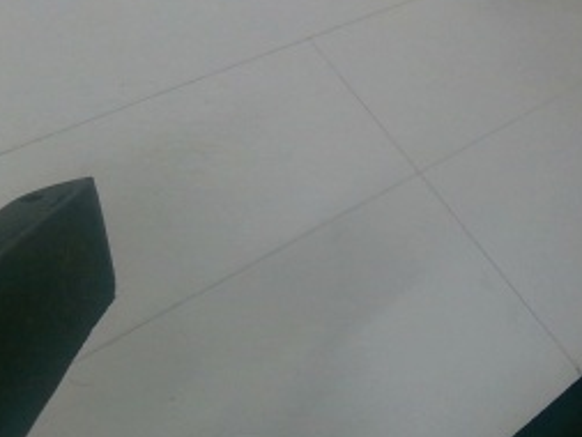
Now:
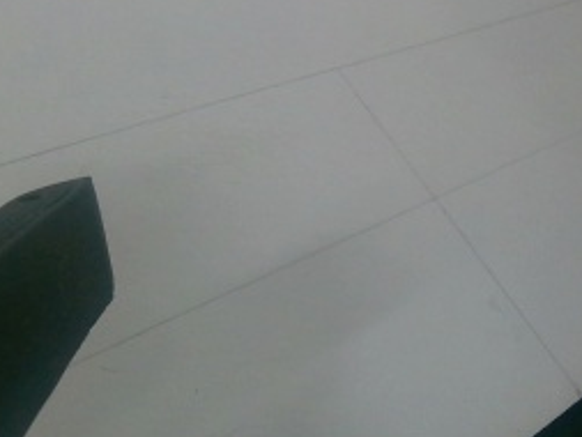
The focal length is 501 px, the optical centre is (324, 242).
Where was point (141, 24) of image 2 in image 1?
[95, 6]
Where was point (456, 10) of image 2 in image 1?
out of view
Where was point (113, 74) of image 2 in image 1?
[68, 64]
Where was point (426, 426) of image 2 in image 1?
[418, 419]
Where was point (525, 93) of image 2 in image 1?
[513, 51]
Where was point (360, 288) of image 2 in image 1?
[342, 277]
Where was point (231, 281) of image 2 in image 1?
[205, 280]
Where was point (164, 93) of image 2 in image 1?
[124, 80]
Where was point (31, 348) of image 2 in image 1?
on the gripper
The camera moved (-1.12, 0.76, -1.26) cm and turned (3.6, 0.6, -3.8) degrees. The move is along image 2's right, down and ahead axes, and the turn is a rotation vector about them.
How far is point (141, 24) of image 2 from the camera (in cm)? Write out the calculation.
Match in image 1: (95, 6)
Lens distortion: small
Corrected for the turn = (95, 6) rotated by (-3.6, -0.6, 3.8) degrees = (110, 28)
Parallax in x = 110 - 141 = -31 px
Pixels from centre = 110 - 324 = -214 px
Depth = (focal length * move right - pixels from centre * move ahead) / parallax = (501 * (-1.12) - (-214) * (-1.26)) / (-31) = (-561.12 - 269.64) / (-31) = -830.76 / (-31) = 26.8 cm
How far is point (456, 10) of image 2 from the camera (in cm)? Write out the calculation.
Match in image 1: out of view, so can't triangulate
Depth ~ 32.1 cm
